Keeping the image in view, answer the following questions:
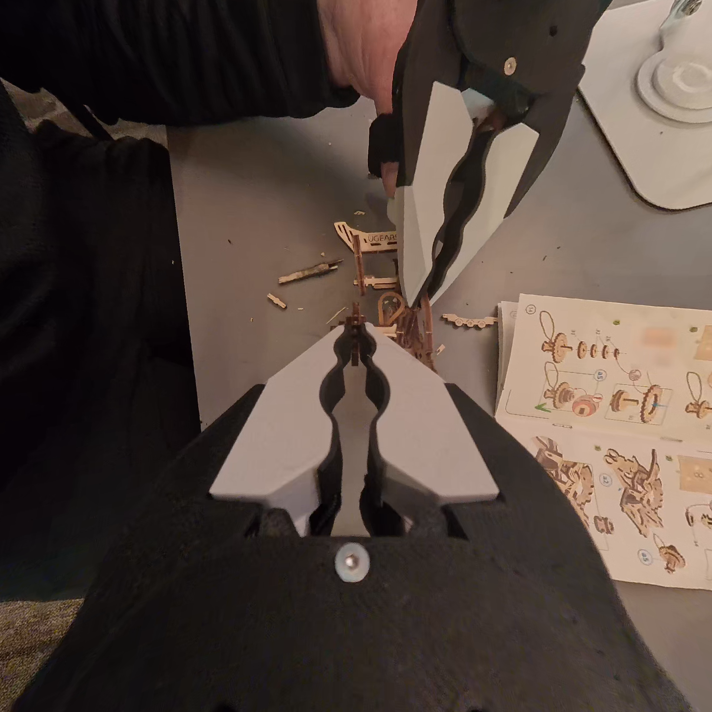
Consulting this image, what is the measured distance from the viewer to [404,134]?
133mm

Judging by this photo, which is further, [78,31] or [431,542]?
[78,31]

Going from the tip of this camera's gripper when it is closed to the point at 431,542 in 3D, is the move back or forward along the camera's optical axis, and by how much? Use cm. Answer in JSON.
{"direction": "back", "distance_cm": 10.0}

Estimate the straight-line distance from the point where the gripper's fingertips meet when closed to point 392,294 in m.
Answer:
0.04

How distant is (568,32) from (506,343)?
0.16 m

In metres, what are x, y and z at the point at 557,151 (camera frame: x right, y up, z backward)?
(0.179, 0.182, -0.265)

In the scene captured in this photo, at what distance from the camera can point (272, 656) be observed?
0.04 meters

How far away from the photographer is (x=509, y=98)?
0.474 ft

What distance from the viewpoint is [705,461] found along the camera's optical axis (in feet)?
0.64

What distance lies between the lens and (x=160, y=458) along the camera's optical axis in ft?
0.86

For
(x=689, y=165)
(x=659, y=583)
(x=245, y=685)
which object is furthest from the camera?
(x=689, y=165)

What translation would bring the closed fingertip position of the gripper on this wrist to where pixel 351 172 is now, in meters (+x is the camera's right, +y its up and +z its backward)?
(-0.005, 0.154, -0.121)

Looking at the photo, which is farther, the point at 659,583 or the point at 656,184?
the point at 656,184

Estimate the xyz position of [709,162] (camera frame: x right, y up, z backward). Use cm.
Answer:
(29.5, 16.1, -24.9)

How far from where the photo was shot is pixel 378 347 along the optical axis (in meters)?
0.11

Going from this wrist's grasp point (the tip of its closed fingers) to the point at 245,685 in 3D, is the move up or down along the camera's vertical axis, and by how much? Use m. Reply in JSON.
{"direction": "down", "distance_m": 0.057}

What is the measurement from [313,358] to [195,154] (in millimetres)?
302

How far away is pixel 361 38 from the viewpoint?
15.7 cm

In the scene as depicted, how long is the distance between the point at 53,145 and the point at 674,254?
58.4cm

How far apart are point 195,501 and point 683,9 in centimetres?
51.2

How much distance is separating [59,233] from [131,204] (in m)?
0.09

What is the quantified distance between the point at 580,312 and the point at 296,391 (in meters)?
0.20

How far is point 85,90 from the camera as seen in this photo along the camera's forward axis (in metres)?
0.26

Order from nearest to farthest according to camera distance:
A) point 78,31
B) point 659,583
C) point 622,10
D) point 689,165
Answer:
point 659,583 < point 78,31 < point 689,165 < point 622,10

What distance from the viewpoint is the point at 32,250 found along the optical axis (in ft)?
0.61

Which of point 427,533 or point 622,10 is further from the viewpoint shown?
point 622,10

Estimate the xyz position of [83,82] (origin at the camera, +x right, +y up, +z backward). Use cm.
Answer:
(-23.2, 23.3, -25.4)
